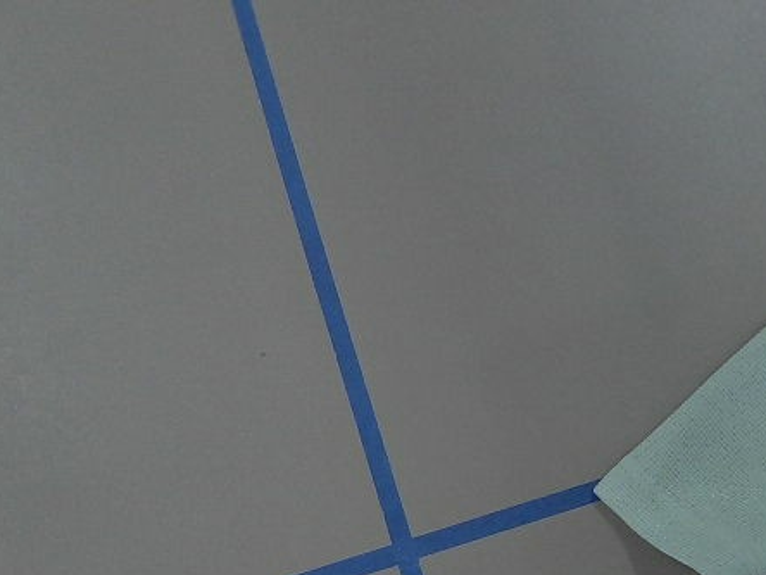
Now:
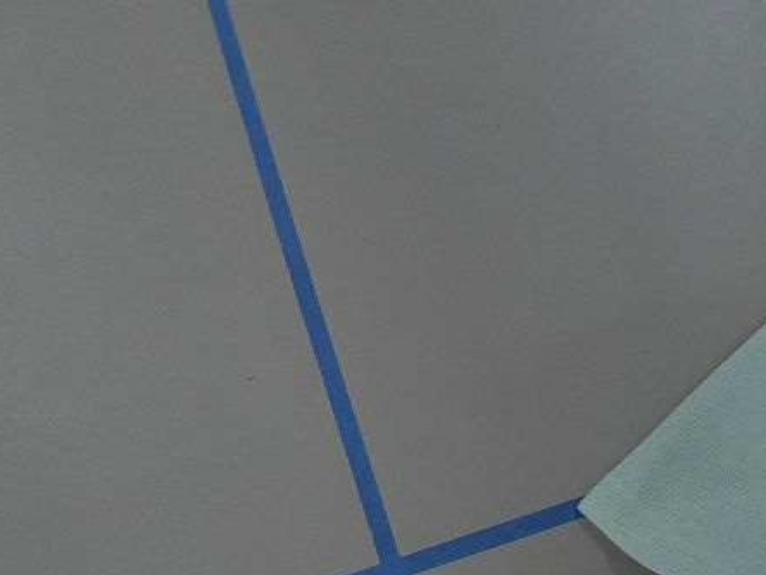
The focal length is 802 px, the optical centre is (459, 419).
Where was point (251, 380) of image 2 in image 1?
[262, 356]
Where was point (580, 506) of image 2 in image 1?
[596, 490]
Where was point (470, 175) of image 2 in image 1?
[488, 150]
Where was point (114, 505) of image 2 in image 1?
[122, 481]
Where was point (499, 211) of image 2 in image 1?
[518, 187]
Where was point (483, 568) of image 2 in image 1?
[497, 551]
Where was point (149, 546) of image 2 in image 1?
[156, 523]
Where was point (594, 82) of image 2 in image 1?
[616, 56]
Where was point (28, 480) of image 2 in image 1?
[34, 455]
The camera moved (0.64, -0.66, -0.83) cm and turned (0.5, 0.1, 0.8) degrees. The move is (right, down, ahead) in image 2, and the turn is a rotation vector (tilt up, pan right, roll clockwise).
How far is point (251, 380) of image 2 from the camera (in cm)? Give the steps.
In image 1: (262, 356)
Lens distortion: small
With the camera's turn undone = (262, 356) rotated by (-0.5, -0.1, -0.8) degrees = (260, 366)
Disparity in y = 366 − 380 = -14 px
Pixels from centre = 366 − 419 = -53 px
Depth = (focal length × move down − pixels from centre × move ahead) ÷ disparity = (802 × (-0.66) − (-53) × (-0.83)) ÷ (-14) = (-529.32 − 43.99) ÷ (-14) = -573.31 ÷ (-14) = 41.0 cm
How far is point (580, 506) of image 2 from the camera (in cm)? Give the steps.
In image 1: (596, 490)
Lens distortion: small
With the camera's turn undone = (596, 490) rotated by (-0.5, -0.1, -0.8) degrees = (596, 495)
Disparity in x = 596 − 580 = 16 px
Pixels from centre = 596 − 459 = 137 px
Depth = (focal length × move right − pixels from centre × move ahead) ÷ disparity = (802 × 0.64 − 137 × (-0.83)) ÷ 16 = (513.28 − (-113.71)) ÷ 16 = 626.99 ÷ 16 = 39.2 cm
